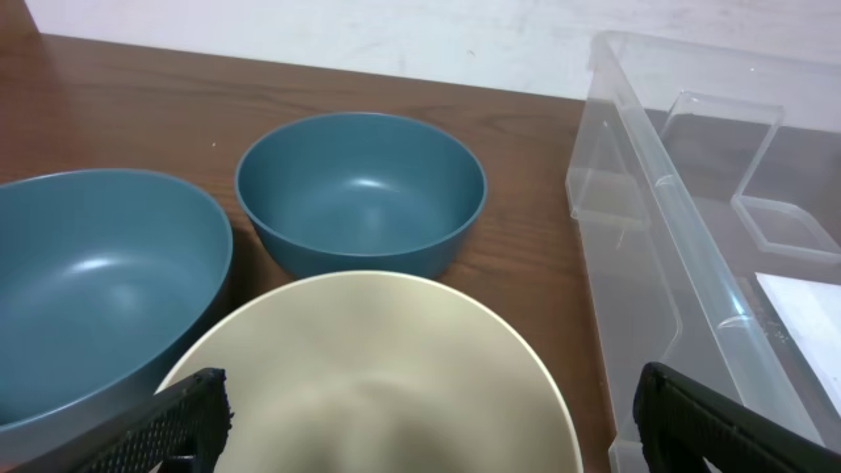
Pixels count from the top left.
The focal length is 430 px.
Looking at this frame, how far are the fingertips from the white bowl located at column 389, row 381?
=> The straight-line distance between the gripper tips and the white bowl located at column 389, row 381 is 141 mm.
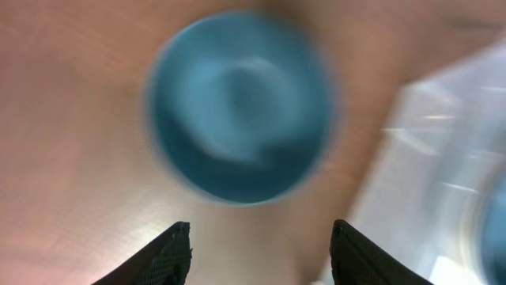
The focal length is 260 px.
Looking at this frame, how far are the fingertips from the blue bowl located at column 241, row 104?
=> The straight-line distance between the gripper tips and the blue bowl located at column 241, row 104 is 206 mm.
